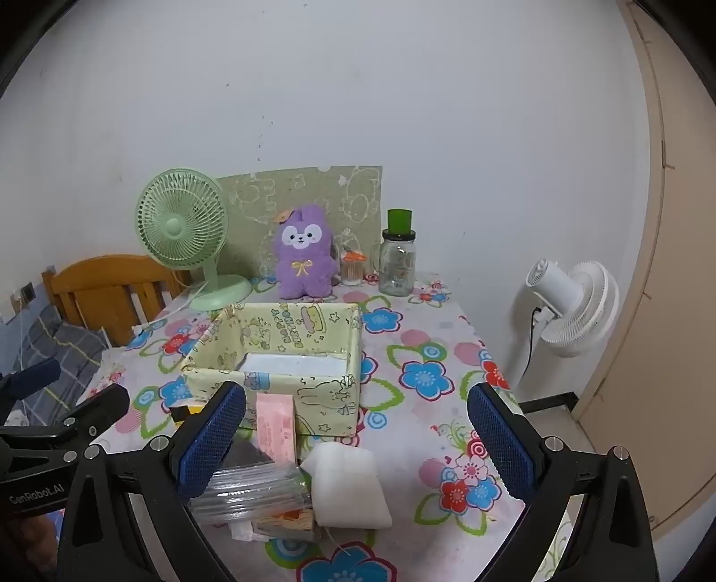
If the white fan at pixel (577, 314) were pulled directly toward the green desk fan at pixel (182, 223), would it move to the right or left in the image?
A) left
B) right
A
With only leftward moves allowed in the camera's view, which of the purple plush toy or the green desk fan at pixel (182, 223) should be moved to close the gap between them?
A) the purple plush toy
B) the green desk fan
A
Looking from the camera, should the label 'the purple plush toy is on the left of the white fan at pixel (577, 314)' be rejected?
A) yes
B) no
B
